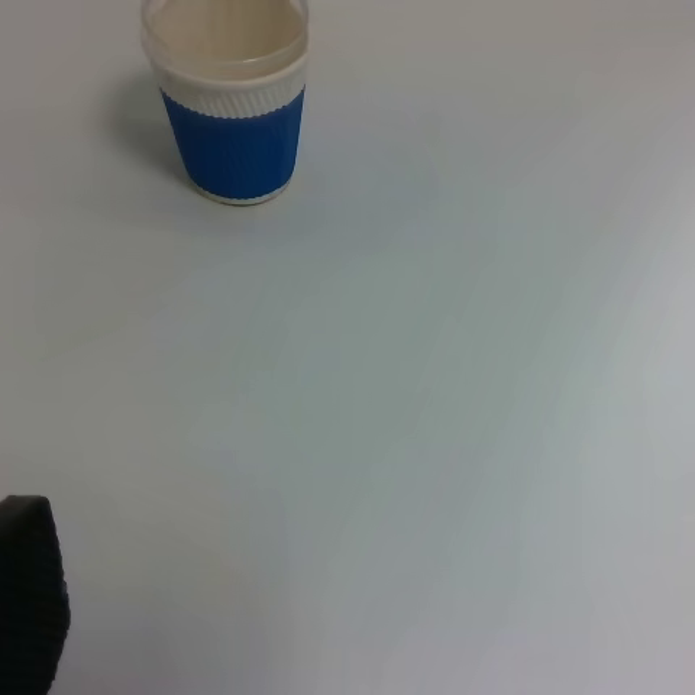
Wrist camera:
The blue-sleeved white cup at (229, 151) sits 0.258 m from the gripper's fingertips.
